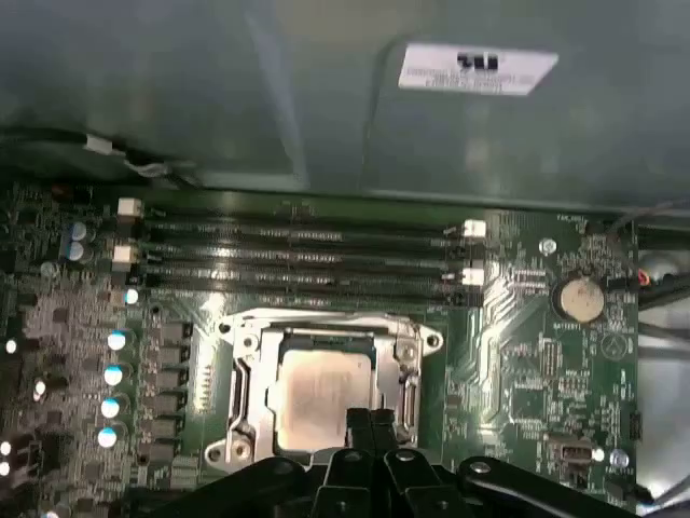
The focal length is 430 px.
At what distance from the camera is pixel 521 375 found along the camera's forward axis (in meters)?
0.194

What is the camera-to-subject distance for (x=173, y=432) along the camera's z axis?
0.611ft

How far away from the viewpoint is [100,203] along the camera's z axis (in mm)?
195

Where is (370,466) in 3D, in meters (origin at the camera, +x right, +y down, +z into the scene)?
(0.007, 0.052, 0.108)

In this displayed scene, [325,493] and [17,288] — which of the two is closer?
[325,493]

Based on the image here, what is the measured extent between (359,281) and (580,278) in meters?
0.103

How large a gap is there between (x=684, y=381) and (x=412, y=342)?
141 millimetres

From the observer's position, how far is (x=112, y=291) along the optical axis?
0.630 feet

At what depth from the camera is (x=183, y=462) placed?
0.614 feet

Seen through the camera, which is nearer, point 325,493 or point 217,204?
point 325,493

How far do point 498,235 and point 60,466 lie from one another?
221mm

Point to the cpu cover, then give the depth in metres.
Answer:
(249, 366), 0.188 metres

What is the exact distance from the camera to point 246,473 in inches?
4.15

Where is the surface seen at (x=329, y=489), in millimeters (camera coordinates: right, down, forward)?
(-3, 51, 96)

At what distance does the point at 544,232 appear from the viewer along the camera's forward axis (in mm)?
199

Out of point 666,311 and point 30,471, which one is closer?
point 30,471

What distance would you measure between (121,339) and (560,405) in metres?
0.201

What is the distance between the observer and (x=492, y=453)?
191 millimetres

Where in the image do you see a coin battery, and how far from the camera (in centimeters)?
[581,299], 19.5 centimeters
